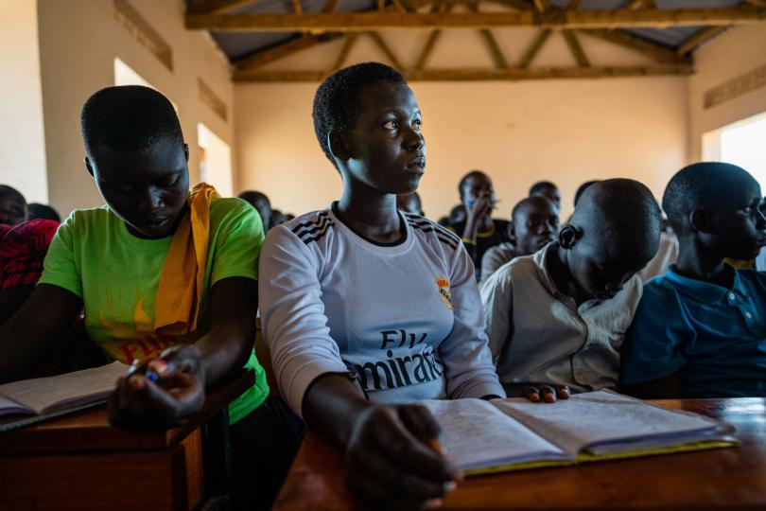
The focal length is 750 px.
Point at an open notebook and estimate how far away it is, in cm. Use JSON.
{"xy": [567, 431], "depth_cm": 90.6}
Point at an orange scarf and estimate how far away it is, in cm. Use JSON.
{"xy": [186, 266], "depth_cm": 132.7}
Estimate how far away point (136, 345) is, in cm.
135.5
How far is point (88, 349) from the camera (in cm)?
142.8
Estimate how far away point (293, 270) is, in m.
1.204
